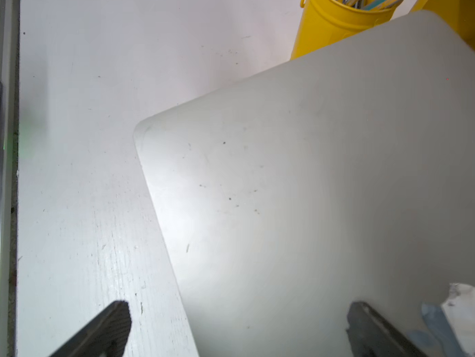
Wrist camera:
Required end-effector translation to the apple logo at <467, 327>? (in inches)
right 3.8 inches, then down 0.1 inches, then back 0.1 inches
